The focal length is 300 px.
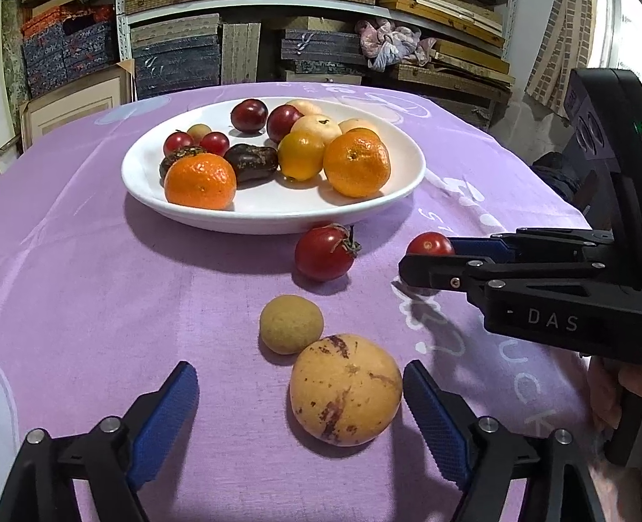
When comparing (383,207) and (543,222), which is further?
(543,222)

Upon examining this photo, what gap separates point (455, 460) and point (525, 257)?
0.138 metres

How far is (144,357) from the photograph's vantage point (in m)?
0.121

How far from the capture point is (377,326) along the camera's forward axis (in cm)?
15.1

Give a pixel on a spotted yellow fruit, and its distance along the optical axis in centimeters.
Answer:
(345,390), 9.0 centimeters

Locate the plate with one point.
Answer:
(271, 222)

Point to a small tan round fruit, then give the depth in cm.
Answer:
(291, 324), 12.2 cm

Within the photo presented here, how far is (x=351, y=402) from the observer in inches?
3.49

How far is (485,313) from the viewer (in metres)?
0.097

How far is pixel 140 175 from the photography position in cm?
19.7

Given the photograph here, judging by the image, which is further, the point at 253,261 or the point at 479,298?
the point at 253,261

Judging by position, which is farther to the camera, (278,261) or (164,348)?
(278,261)

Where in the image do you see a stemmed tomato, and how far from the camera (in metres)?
[325, 252], 0.148 metres

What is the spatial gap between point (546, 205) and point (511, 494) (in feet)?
1.180

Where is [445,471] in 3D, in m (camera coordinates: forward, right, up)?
(0.064, 0.038, -0.059)

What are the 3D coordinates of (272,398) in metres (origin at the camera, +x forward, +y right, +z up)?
(0.117, -0.020, -0.060)

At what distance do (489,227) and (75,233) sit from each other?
0.348 meters

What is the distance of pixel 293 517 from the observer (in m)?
0.081

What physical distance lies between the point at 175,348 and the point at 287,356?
0.056 metres

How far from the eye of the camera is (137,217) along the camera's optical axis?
7.71 inches

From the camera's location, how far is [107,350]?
0.119 m
